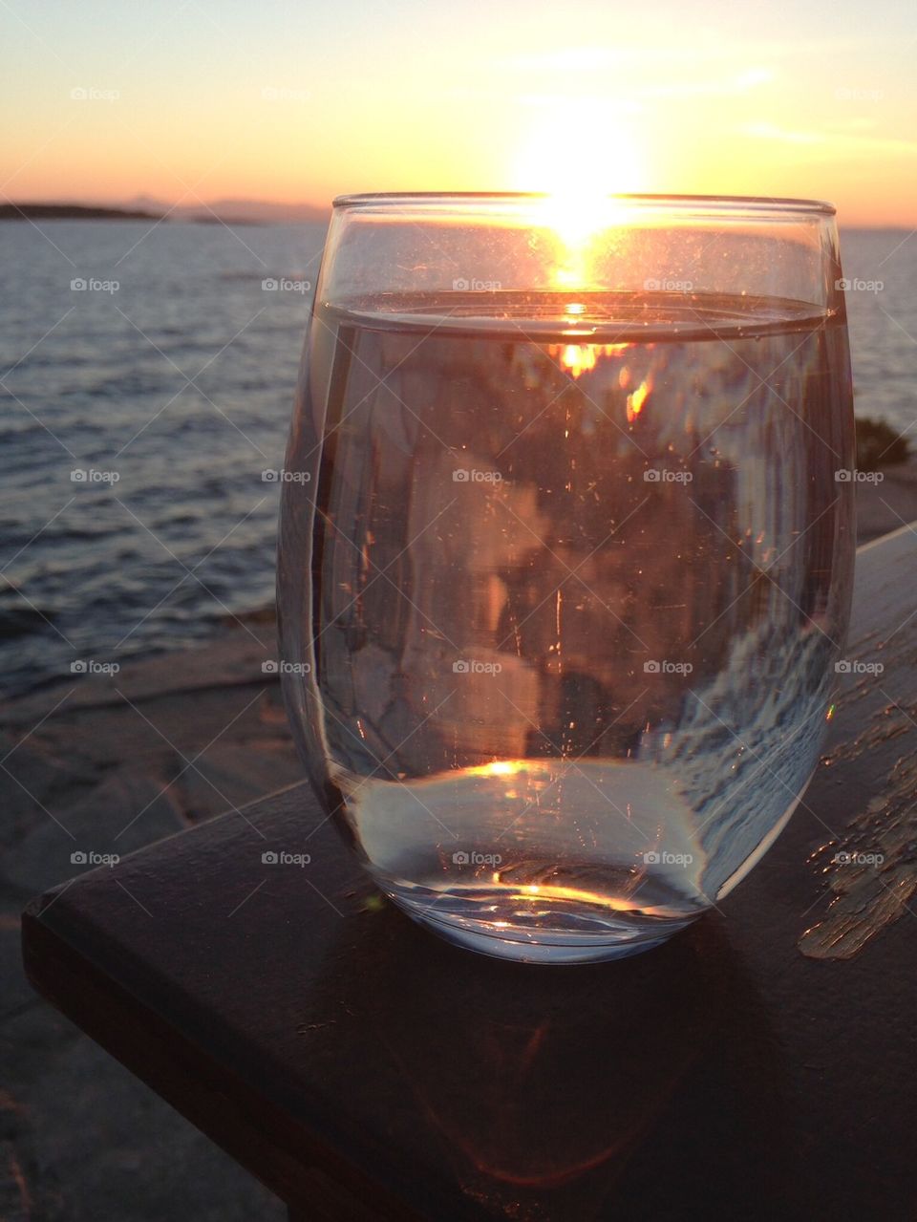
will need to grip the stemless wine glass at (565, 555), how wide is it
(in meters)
0.079 m.
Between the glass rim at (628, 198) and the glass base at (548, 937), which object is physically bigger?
The glass rim.
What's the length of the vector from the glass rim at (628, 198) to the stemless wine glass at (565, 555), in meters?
0.050 m.
